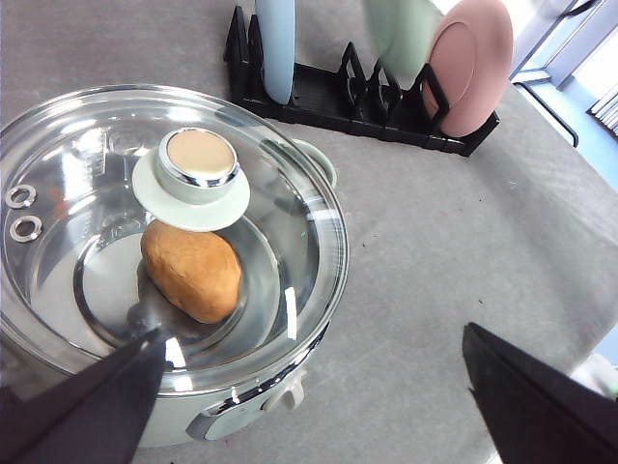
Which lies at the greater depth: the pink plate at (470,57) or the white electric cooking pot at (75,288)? the pink plate
